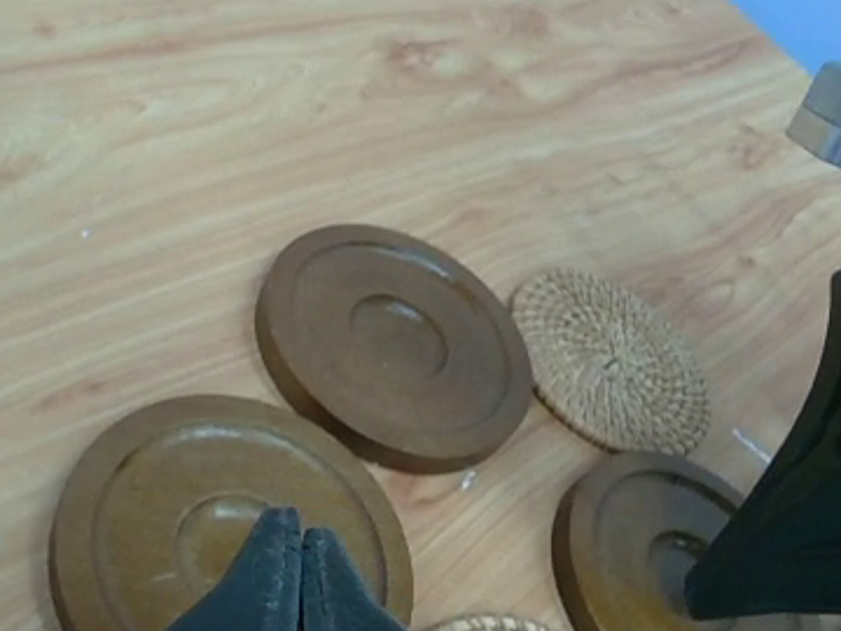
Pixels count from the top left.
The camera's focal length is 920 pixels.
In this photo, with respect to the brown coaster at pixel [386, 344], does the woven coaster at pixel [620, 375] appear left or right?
Right.

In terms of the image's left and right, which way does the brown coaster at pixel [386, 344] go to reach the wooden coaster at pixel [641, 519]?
Right.

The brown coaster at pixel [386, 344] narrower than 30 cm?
Yes.

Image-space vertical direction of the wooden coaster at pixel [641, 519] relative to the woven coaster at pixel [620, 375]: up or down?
Down.

